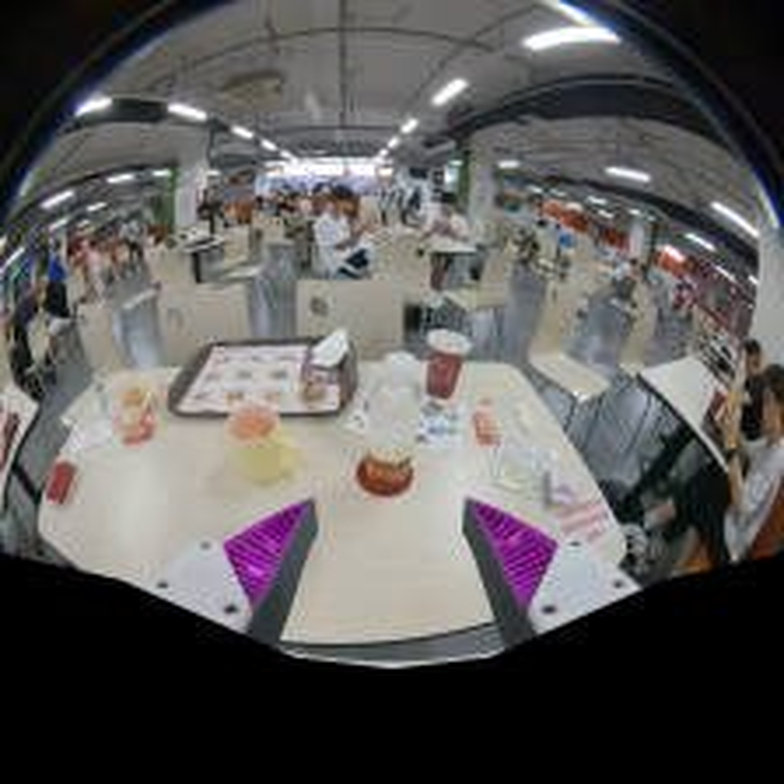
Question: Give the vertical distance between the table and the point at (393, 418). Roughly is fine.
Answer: It's 15 cm up.

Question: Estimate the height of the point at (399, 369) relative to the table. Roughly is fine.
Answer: It's 21 cm up.

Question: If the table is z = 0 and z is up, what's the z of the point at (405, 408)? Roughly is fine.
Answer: Its height is 16 cm.

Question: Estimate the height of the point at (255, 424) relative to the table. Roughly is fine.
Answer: It's 5 cm up.

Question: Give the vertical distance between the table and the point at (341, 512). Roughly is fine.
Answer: It's 0 cm up.

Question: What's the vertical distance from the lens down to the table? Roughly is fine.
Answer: The camera is at 39 cm.

